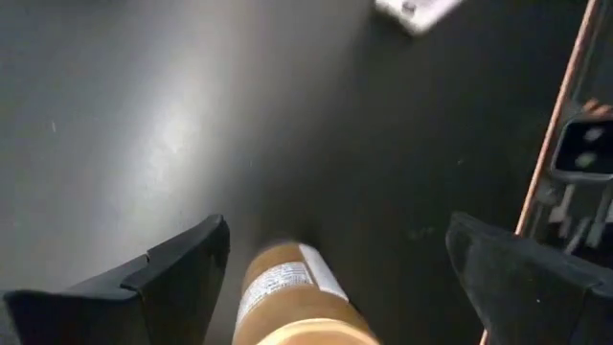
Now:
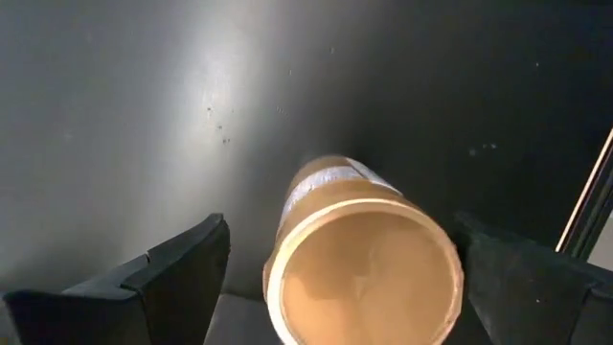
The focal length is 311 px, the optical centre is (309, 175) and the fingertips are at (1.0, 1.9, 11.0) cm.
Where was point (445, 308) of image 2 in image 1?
out of view
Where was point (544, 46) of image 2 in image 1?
[472, 140]
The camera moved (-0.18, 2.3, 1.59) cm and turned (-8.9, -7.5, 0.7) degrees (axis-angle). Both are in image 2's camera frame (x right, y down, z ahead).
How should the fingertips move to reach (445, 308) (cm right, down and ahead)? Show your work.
In image 1: out of view, so can't triangulate
Depth by eye ≈ 9.2 cm
Right of the camera = (x − centre x) × depth ÷ focal length = (445 − 309) × 9.2 ÷ 311 = 4.0 cm
Down from the camera = (y − centre y) × depth ÷ focal length = (308 − 175) × 9.2 ÷ 311 = 3.9 cm
Offset = (right, down, depth) − fingertips = (4.0, 3.9, 9.2) − (1.0, 1.9, 11.0) = (3.0, 2.0, -1.8) cm
Between the fingers? maybe
